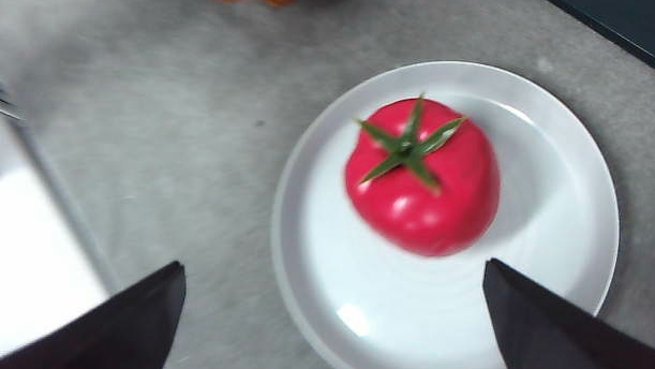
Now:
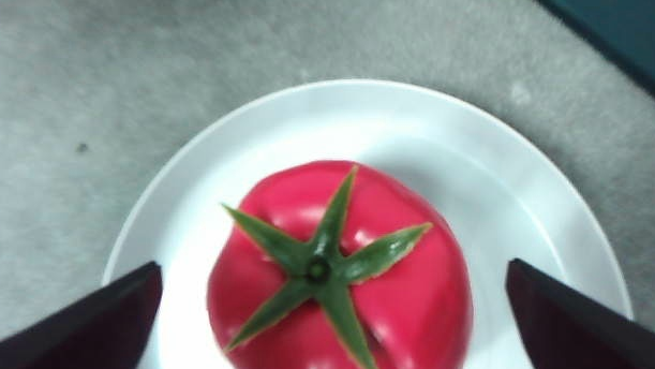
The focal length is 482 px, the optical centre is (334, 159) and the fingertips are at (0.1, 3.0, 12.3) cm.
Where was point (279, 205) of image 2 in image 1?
[383, 119]
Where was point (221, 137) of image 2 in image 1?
[346, 105]
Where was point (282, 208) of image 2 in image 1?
[385, 120]
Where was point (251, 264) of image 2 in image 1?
[368, 152]
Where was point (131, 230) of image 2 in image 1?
[294, 162]
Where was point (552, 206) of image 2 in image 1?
[564, 133]
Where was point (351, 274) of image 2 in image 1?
[423, 150]
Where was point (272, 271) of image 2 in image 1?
[380, 153]
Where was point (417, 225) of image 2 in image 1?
[457, 119]
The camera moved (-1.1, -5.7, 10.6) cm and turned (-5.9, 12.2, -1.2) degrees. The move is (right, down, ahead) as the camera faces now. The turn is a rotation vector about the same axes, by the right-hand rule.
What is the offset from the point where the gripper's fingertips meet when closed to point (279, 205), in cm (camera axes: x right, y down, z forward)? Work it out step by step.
Match in image 1: (383, 119)
Lens distortion: small
With the camera's turn undone = (383, 119) rotated by (5.9, -12.2, 1.2) degrees = (281, 68)
Parallax in y = 68 − 205 = -137 px
Pixels from centre = 68 − 159 = -91 px
Depth = (focal length × move down − pixels from centre × move ahead) ÷ parallax = (482 × (-5.7) − (-91) × 10.6) ÷ (-137) = (-2747.4 − (-964.6)) ÷ (-137) = -1782.8 ÷ (-137) = 13.0 cm
Right of the camera = (x − centre x) × depth ÷ focal length = (279 − 334) × 13.0 ÷ 482 = -1.5 cm
Down from the camera = (y − centre y) × depth ÷ focal length = (205 − 159) × 13.0 ÷ 482 = 1.2 cm
Offset = (right, down, depth) − fingertips = (-1.5, 1.2, 13.0) − (0.1, 3.0, 12.3) = (-1.6, -1.8, 0.7) cm
Between the fingers? maybe
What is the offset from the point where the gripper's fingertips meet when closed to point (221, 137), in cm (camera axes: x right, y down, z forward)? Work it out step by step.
Match in image 1: (346, 105)
Lens distortion: small
With the camera's turn undone = (346, 105) rotated by (5.9, -12.2, 1.2) degrees = (243, 52)
Parallax in y = 52 − 137 = -85 px
Pixels from centre = 52 − 159 = -107 px
Depth = (focal length × move down − pixels from centre × move ahead) ÷ parallax = (482 × (-5.7) − (-107) × 10.6) ÷ (-85) = (-2747.4 − (-1134.2)) ÷ (-85) = -1613.2 ÷ (-85) = 19.0 cm
Right of the camera = (x − centre x) × depth ÷ focal length = (221 − 334) × 19.0 ÷ 482 = -4.5 cm
Down from the camera = (y − centre y) × depth ÷ focal length = (137 − 159) × 19.0 ÷ 482 = -0.9 cm
Offset = (right, down, depth) − fingertips = (-4.5, -0.9, 19.0) − (0.1, 3.0, 12.3) = (-4.6, -3.9, 6.7) cm
Between the fingers? no
